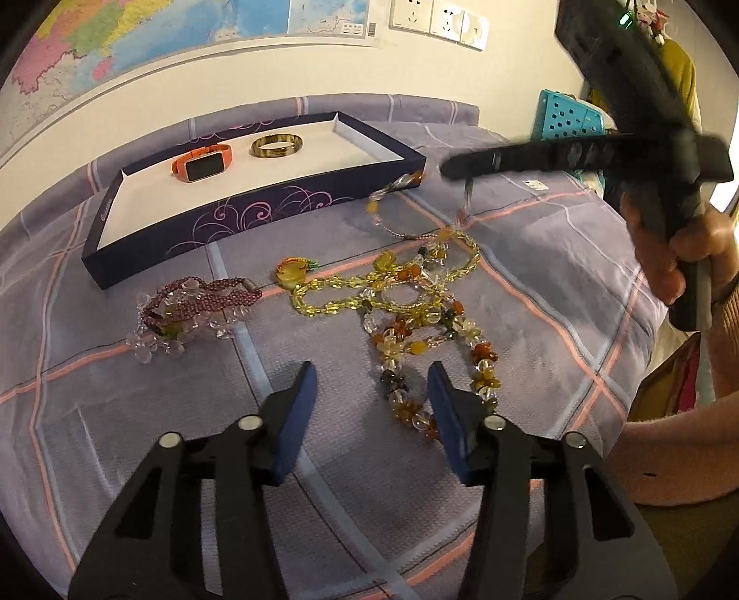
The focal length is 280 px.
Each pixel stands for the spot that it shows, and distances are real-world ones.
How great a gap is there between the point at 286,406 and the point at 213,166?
0.865 ft

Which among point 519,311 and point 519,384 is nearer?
point 519,384

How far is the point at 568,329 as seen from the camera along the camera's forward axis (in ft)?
0.519

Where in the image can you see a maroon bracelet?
(194, 300)

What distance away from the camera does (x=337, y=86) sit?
37.2 cm

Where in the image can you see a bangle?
(277,145)

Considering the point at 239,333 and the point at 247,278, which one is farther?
the point at 247,278

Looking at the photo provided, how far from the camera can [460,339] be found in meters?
0.148

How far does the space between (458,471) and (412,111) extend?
55.9 centimetres

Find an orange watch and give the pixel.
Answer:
[201,164]

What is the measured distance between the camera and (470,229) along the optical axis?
0.218 metres

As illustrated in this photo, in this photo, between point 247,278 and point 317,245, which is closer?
point 247,278

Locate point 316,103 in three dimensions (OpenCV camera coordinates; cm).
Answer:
(-8.6, -30.2, 36.1)

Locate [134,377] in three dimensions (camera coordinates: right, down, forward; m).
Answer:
(-0.126, 0.042, 0.107)

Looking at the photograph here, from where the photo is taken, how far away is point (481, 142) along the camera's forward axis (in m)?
0.393

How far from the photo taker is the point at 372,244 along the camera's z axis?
192 millimetres

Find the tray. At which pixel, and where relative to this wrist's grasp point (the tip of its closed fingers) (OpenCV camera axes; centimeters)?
(258, 203), offset (-7.9, -10.1, 5.0)

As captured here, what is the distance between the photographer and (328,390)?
123 mm

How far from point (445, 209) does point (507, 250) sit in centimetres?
6.6

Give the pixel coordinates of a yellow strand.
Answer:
(369, 280)

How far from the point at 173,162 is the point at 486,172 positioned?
30.9cm

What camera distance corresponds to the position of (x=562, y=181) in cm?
34.6

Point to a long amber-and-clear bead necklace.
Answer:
(415, 332)
